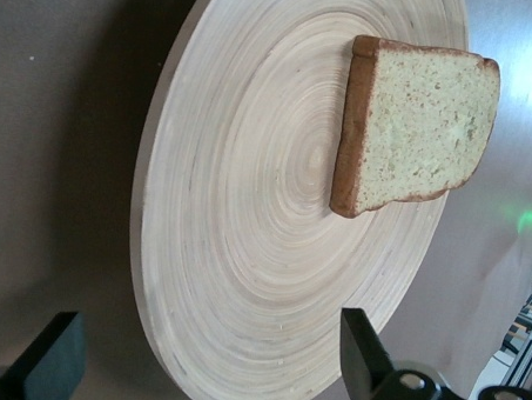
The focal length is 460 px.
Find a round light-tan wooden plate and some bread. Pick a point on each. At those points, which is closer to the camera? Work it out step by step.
Round light-tan wooden plate: at (247, 267), depth ≈ 25.4 cm
Bread: at (419, 113), depth ≈ 30.2 cm
Compare the depths: 25.4 < 30.2
Closer to the camera: round light-tan wooden plate
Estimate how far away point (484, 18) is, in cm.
45.7
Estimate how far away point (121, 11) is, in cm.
18.2
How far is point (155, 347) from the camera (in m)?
0.18
